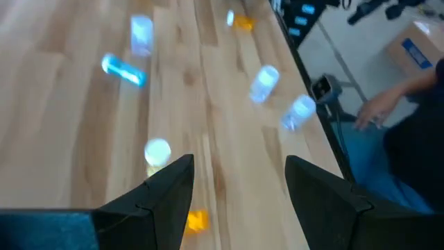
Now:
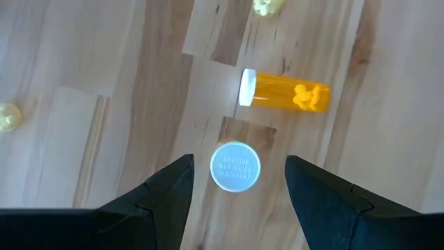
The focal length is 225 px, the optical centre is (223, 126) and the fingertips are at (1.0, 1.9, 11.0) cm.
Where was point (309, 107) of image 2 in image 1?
[199, 228]
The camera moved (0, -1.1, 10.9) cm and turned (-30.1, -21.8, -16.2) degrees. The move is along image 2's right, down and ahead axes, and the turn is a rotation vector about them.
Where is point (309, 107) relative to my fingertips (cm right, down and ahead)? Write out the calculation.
Match in image 1: (199, 228)
Lens distortion: small
Corrected for the turn = (199, 228) rotated by (30.1, 21.8, 16.2) degrees = (276, 106)
Parallax in x = 276 - 309 = -33 px
Pixels from centre = 276 - 223 = 53 px
Depth = (focal length × move right - pixels from centre × move ahead) / parallax = (225 × 0 - 53 × 10.9) / (-33) = (0 - 577.7) / (-33) = -577.7 / (-33) = 17.5 cm
Right of the camera = (x - centre x) × depth / focal length = (309 - 223) × 17.5 / 225 = 6.7 cm
Down from the camera = (y - centre y) × depth / focal length = (107 - 126) × 17.5 / 225 = -1.5 cm
From the fingertips = (right, down, depth) - fingertips = (6.7, -1.5, 17.5) - (1.0, 1.9, 11.0) = (5.7, -3.4, 6.5) cm
Between the fingers? no
